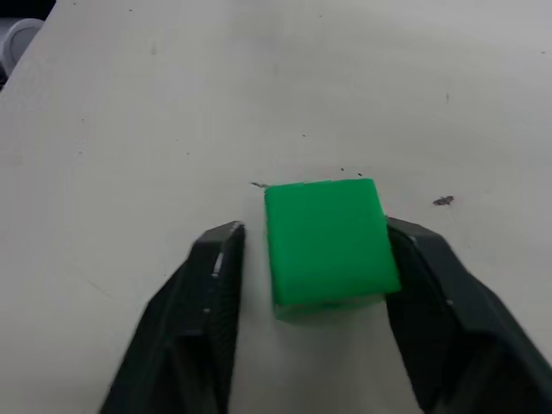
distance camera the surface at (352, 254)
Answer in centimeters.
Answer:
7.3 cm
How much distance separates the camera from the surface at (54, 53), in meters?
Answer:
0.133 m
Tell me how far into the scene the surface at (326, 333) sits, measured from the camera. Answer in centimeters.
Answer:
8.8 cm
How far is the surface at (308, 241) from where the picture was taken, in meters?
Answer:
0.075 m
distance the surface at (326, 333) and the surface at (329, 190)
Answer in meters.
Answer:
0.038 m
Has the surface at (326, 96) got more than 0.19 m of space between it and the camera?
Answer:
no
